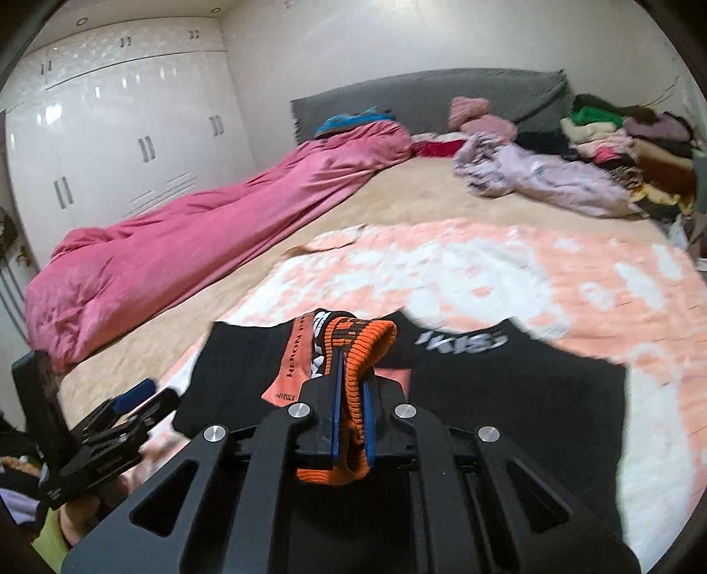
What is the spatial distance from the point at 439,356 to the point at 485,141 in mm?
922

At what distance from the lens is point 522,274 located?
0.352m

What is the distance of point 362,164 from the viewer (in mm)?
1078

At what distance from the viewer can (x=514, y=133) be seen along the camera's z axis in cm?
113.8

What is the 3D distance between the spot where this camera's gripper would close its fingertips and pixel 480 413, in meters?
0.147

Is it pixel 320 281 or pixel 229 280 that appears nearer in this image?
pixel 320 281

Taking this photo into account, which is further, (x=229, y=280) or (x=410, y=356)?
(x=229, y=280)

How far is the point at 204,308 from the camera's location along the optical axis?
488 millimetres

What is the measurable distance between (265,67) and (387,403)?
9.689ft

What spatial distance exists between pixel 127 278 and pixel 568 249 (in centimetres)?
95.6

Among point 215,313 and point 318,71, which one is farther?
point 318,71

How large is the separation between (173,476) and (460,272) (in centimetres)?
41.8

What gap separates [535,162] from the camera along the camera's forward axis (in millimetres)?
705

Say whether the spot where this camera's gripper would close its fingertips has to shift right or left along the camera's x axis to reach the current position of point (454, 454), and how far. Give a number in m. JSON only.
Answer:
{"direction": "right", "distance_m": 0.027}

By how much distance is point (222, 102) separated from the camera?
2007 mm

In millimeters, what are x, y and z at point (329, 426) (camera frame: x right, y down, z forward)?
(-6, 39, 72)

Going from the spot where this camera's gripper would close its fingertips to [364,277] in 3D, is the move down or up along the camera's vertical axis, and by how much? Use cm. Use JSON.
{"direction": "up", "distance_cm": 5.8}

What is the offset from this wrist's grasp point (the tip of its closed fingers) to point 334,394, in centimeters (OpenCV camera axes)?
(-0.7, -0.2, -4.4)

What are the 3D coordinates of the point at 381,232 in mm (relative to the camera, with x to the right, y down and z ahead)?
(66, -128, 588)

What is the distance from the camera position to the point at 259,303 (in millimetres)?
446

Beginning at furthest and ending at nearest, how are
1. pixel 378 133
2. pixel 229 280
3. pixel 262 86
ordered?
pixel 262 86 > pixel 378 133 > pixel 229 280

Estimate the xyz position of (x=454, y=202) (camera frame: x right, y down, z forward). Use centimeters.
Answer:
(28.2, -24.2, 67.7)

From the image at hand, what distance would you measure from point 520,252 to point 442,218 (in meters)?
0.239

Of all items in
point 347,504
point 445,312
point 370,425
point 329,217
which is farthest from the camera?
point 329,217

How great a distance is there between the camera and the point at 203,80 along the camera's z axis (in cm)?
172.5

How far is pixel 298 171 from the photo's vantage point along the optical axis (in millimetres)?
823

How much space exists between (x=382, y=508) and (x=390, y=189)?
3.029 feet
